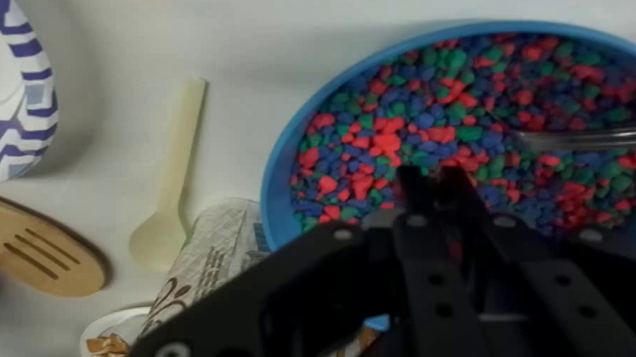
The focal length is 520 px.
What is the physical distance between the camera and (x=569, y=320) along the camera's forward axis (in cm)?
8.6

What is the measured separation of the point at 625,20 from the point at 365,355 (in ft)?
0.656

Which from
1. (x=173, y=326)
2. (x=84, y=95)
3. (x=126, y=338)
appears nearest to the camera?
(x=173, y=326)

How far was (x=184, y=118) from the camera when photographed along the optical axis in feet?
0.859

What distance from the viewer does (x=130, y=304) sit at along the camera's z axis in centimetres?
37.7

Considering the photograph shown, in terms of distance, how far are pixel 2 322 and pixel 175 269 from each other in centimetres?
23.2

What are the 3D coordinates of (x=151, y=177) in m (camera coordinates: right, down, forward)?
(-0.094, -0.001, 0.296)

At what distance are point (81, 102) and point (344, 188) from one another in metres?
0.143

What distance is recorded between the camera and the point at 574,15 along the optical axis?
214 mm

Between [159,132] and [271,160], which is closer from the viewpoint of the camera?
[271,160]

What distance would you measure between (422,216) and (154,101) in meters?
0.177

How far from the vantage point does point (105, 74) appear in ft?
0.826

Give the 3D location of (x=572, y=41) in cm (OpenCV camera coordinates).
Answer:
(8.9, -4.8, 17.6)

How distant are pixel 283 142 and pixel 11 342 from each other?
1.205 ft

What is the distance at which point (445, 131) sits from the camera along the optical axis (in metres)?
0.216

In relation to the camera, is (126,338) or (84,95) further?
(126,338)

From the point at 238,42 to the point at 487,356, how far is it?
0.192 m

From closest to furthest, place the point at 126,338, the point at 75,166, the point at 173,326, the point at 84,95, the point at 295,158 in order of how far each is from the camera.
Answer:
the point at 173,326 → the point at 295,158 → the point at 84,95 → the point at 75,166 → the point at 126,338

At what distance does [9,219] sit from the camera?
1.042ft

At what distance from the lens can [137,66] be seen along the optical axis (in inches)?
9.73

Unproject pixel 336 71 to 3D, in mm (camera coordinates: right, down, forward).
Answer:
(9, -50, 241)

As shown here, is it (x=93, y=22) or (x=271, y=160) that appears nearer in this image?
(x=271, y=160)

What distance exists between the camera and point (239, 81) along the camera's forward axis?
0.817 ft
